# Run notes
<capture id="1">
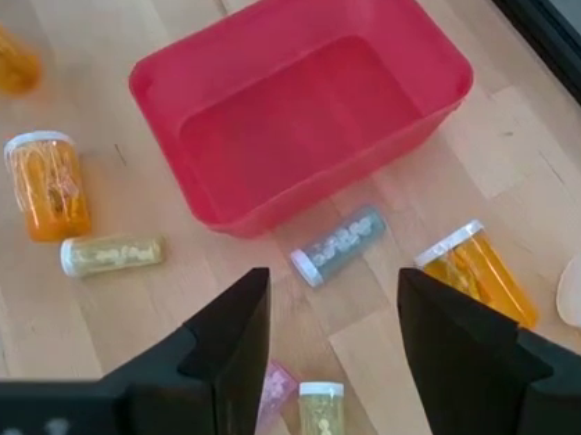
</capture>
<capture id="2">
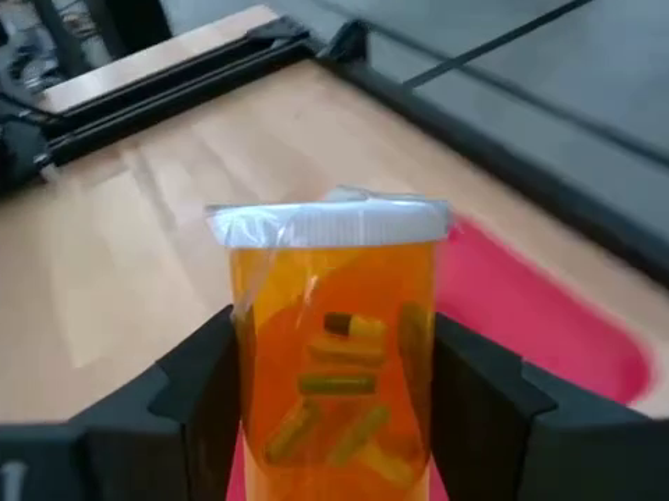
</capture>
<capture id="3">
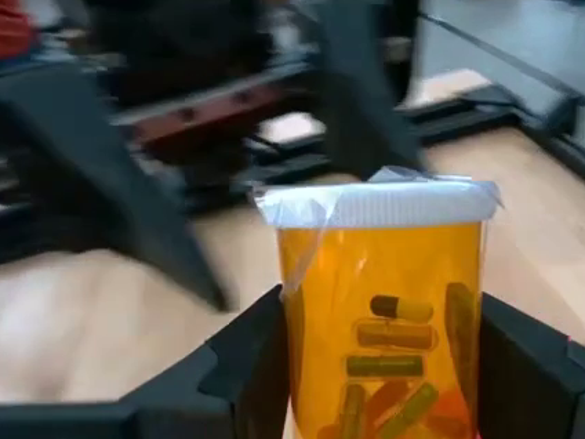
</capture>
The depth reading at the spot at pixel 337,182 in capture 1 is 29.1 cm.
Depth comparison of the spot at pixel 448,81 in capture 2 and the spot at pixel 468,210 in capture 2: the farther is the spot at pixel 448,81 in capture 2.
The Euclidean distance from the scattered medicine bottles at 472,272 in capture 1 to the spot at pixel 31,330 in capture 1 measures 29.0 cm.
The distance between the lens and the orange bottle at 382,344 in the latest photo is 8.1 cm.
